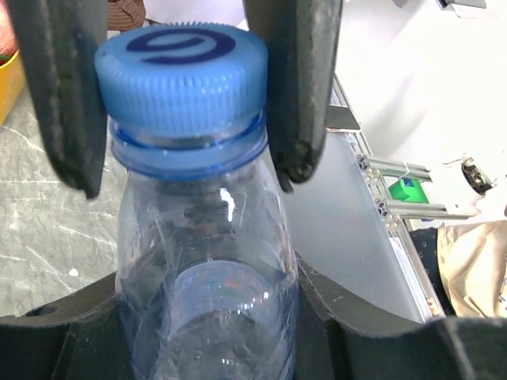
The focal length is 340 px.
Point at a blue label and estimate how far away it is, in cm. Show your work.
Position in the image: (143, 44)
Edge pixels: (127, 46), (235, 46)
Size in pixels = 235 − 127 = 108 px
Actual size ≈ 1.8 cm
Depth = focal length × actual size / size in pixels = 340 × 1.8 / 108 = 5.7 cm
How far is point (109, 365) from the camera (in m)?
0.08
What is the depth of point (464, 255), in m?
0.79
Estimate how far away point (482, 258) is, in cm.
77.1
